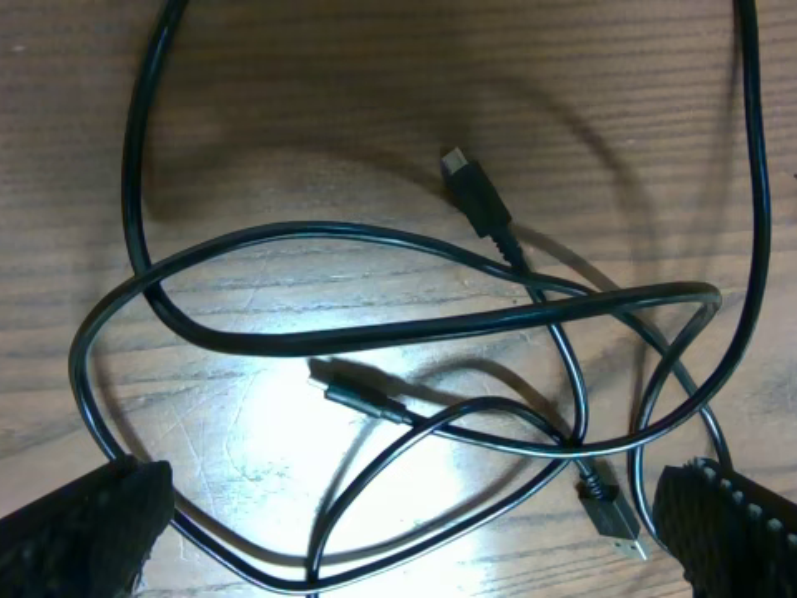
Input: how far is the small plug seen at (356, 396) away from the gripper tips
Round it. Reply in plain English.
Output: The small plug seen at (356, 396) is located 8 cm from the end effector's fingertips.
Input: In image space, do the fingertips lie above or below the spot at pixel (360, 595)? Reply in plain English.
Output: The fingertips appear above the spot at pixel (360, 595) in the image.
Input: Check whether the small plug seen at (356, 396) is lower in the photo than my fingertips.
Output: No.
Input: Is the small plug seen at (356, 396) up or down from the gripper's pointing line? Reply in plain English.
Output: In the tool frame, the vertical direction toward the small plug seen at (356, 396) is down.
